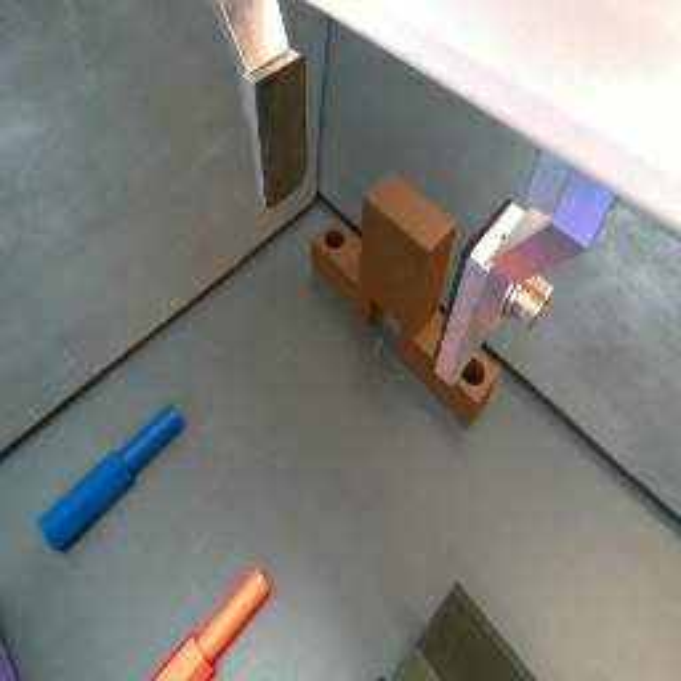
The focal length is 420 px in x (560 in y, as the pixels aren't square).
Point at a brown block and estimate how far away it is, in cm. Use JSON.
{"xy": [408, 240], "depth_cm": 28.0}
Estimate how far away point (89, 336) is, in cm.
33.2
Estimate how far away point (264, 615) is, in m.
0.262
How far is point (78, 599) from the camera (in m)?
0.265
